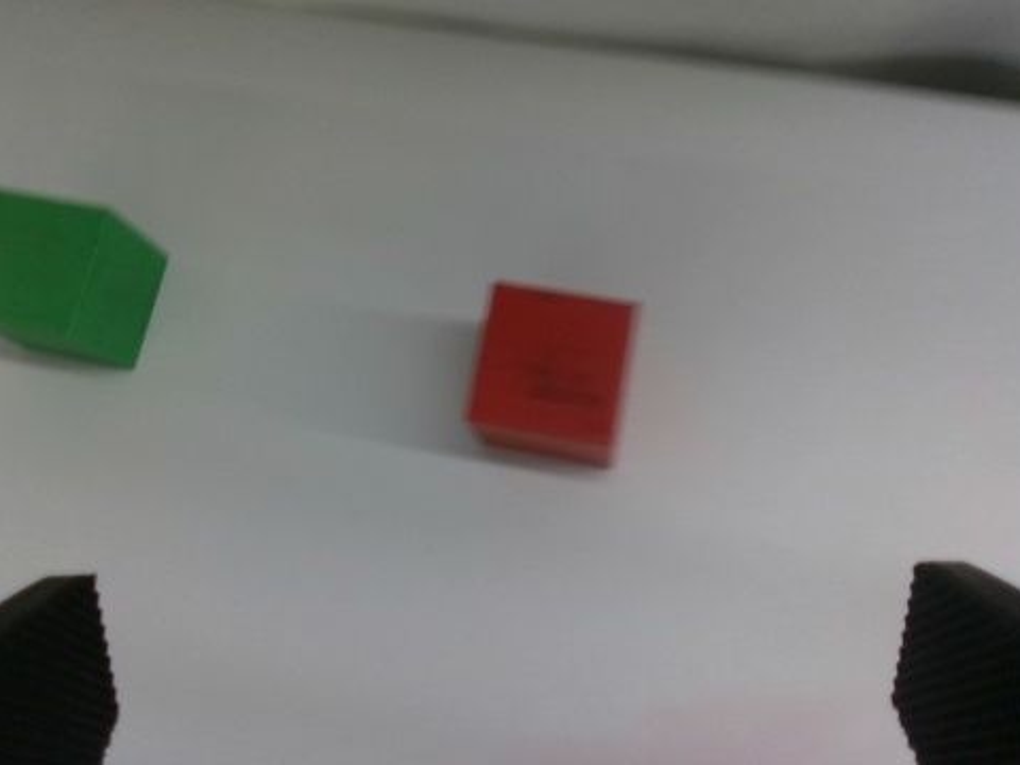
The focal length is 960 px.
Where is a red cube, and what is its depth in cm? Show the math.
Pixel: (551, 372)
Endpoints: (480, 359), (624, 387)
Size in the image = √((624 − 480)² + (387 − 359)²) = 147 px
Actual size ≈ 4.8 cm
Depth = focal length × actual size ÷ size in the image = 960 × 4.8 ÷ 147 = 31.3 cm
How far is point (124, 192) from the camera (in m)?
0.411
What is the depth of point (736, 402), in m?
0.357
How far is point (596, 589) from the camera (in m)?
0.348
